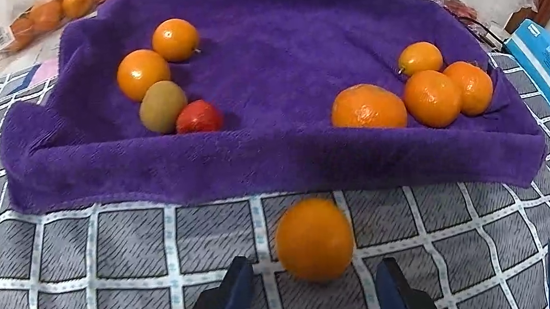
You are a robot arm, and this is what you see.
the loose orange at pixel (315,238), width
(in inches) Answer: 1.3 inches
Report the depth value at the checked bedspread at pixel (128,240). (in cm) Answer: 11.7 centimetres
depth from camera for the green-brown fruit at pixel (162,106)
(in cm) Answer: 13.3 centimetres
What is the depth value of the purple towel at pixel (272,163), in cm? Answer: 12.9 centimetres
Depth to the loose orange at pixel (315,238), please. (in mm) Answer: 111 millimetres
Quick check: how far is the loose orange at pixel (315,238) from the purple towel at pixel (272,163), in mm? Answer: 40 millimetres
